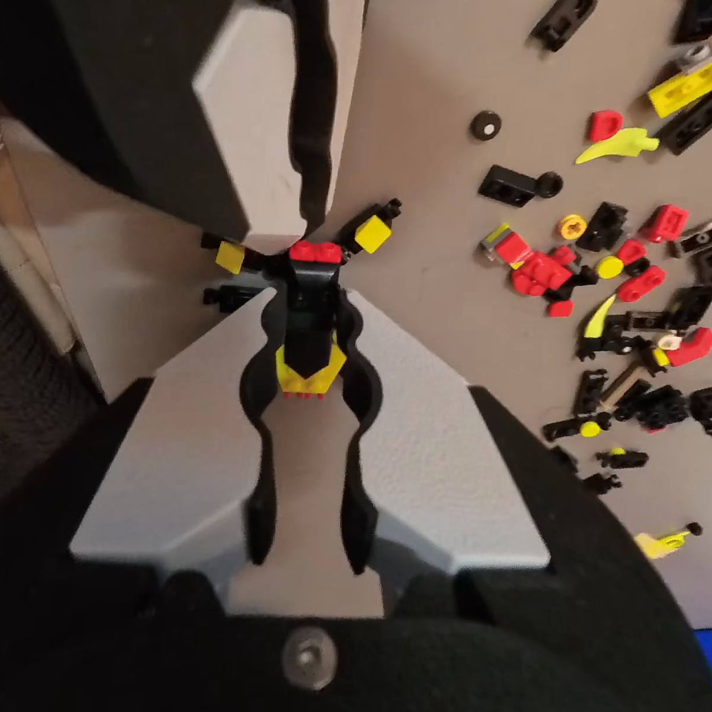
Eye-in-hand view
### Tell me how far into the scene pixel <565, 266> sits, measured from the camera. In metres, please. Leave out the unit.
0.171

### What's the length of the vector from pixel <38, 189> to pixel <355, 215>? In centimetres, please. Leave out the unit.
10.3

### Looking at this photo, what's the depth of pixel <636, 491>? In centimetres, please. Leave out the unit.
27.7

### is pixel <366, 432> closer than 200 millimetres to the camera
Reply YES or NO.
YES

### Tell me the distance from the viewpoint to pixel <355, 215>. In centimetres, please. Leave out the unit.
15.6

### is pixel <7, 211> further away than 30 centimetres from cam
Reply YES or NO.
NO

